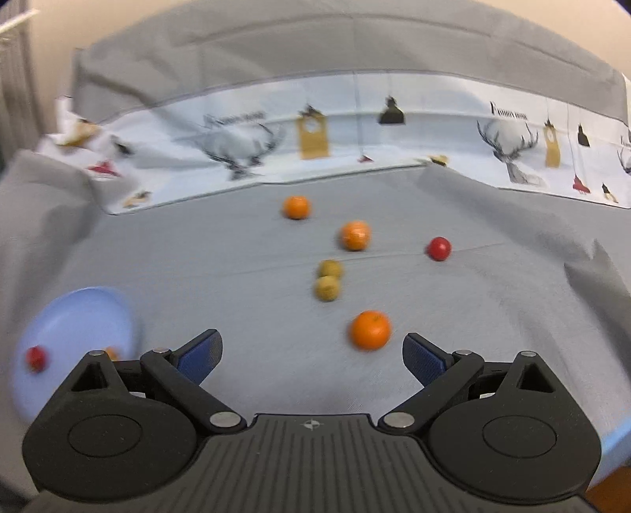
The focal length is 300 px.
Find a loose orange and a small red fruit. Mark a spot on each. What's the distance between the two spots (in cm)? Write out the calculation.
Loose orange: pixel (370, 330), depth ≈ 26.3 cm
Small red fruit: pixel (439, 249), depth ≈ 36.1 cm
Offset across the image ≈ 13.8 cm
Depth offset = 36.1 − 26.3 = 9.8 cm
Total distance = √(offset across the image² + depth offset²) = √(13.8² + 9.8²) = 16.9 cm
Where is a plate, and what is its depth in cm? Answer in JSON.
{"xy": [79, 316], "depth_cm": 29.0}
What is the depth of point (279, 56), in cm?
48.0
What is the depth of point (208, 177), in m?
0.58
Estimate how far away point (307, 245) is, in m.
0.40
